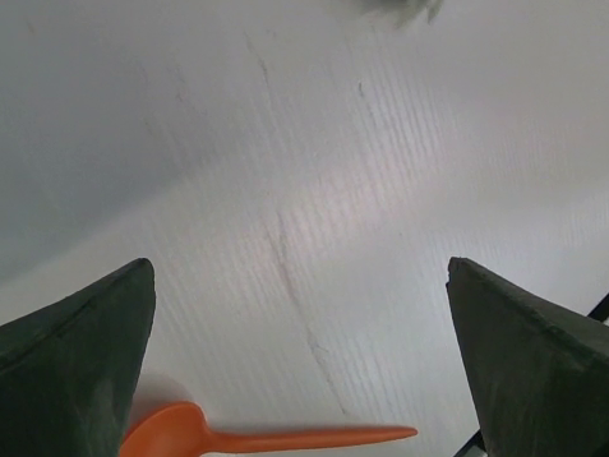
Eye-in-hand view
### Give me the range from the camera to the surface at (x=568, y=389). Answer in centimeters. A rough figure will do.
8

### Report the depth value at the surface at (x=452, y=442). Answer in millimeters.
308

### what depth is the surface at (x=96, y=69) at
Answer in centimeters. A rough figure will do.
15

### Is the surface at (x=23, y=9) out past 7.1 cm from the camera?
yes

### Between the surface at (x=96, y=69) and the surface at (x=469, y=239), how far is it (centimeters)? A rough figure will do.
20

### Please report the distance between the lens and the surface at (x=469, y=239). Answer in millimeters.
272

